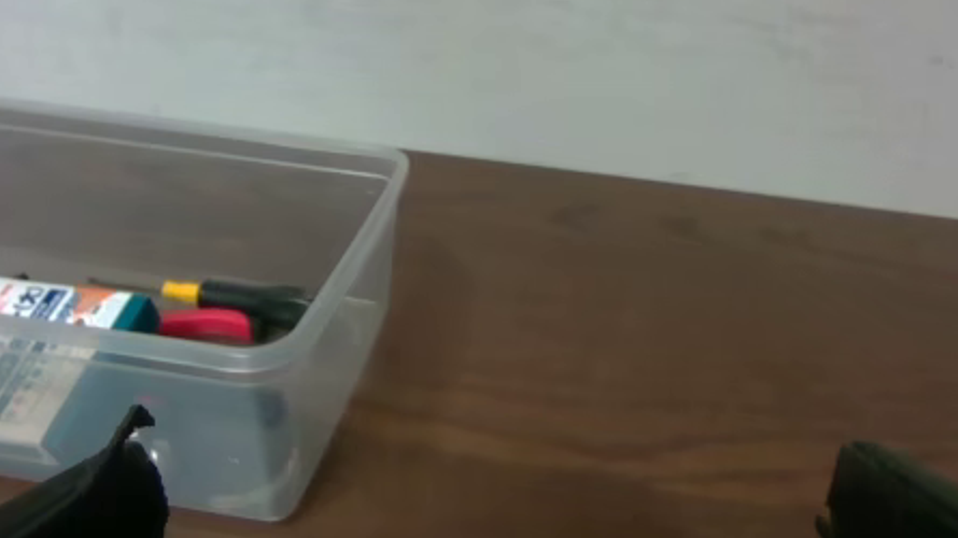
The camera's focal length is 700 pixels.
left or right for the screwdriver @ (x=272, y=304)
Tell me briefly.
My answer: left.
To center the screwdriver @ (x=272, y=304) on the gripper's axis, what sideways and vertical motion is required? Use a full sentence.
It's 11.7 centimeters to the left and 11.1 centimeters down in the gripper's frame.
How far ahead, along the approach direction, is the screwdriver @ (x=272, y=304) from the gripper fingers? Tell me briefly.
The screwdriver @ (x=272, y=304): 25.2 centimeters.
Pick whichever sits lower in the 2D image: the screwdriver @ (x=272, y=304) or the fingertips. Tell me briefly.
The fingertips are lower in the 2D image.
